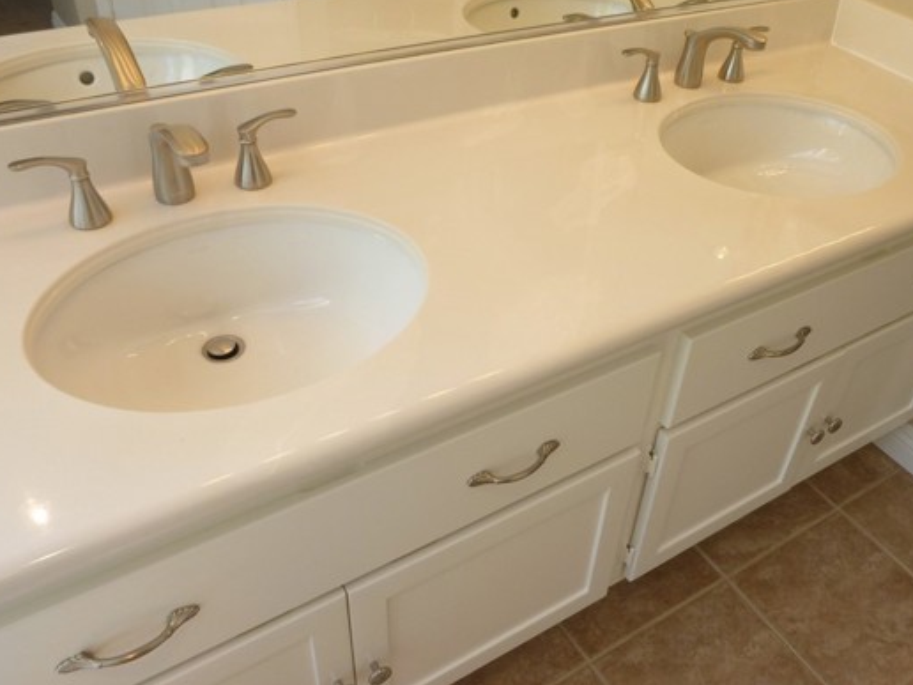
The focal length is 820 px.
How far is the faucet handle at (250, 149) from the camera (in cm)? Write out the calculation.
Edges: (271, 110), (242, 190)
True size ≈ 11.3 cm
Size in the image = √((271 − 242)² + (190 − 110)²) = 85 px
Depth = focal length × true size ÷ size in the image = 820 × 11.3 ÷ 85 = 109.0 cm
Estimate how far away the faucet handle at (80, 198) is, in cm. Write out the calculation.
Edges: (27, 157), (104, 227)
True size ≈ 12.4 cm
Size in the image = √((104 − 27)² + (227 − 157)²) = 104 px
Depth = focal length × true size ÷ size in the image = 820 × 12.4 ÷ 104 = 97.8 cm
